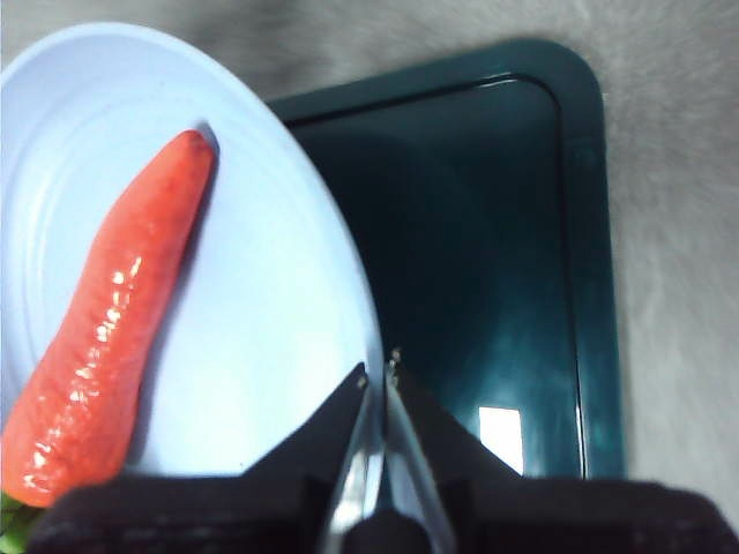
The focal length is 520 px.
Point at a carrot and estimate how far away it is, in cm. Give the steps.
Pixel: (67, 432)
Edge pixels: (46, 506), (147, 165)
Size in the image = sqrt((147 - 46)**2 + (506 - 165)**2) = 356 px
True size ~ 12.5 cm
Depth = focal length * true size / size in the image = 520 * 12.5 / 356 = 18.3 cm
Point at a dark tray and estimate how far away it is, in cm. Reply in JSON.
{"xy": [460, 164], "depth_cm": 18.1}
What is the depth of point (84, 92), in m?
0.17
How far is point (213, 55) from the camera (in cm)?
22.7
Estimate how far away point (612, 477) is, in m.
0.17
